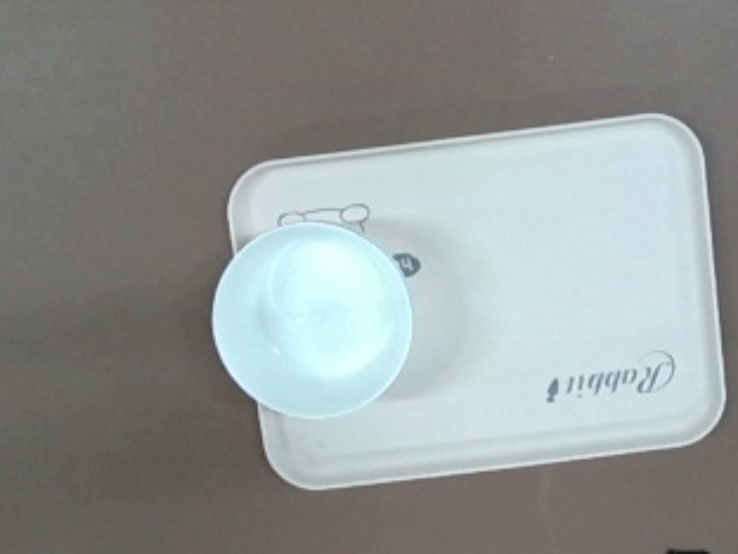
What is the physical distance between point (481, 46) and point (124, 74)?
0.228 meters

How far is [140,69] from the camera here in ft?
1.942

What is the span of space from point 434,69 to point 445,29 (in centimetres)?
2.6

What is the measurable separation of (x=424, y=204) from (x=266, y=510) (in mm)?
233

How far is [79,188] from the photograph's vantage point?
24.00 inches

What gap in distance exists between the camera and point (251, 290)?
57.8 centimetres

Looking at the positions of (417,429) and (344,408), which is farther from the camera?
(417,429)

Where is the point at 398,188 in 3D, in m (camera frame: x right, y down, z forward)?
(0.020, -0.057, 0.589)

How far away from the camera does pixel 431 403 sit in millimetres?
612

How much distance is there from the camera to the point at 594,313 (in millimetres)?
591

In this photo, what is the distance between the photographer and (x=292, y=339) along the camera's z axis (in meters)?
0.596

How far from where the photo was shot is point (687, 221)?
57.4cm

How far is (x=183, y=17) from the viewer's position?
58.3 centimetres

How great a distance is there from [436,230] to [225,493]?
22.8 cm

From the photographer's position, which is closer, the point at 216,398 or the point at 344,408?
the point at 344,408

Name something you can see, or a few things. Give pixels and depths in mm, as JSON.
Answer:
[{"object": "tray", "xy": [590, 237], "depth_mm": 582}, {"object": "bowl", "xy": [311, 323], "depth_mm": 593}]

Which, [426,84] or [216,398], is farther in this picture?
[216,398]

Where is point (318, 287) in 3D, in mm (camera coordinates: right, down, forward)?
(-31, 6, 588)
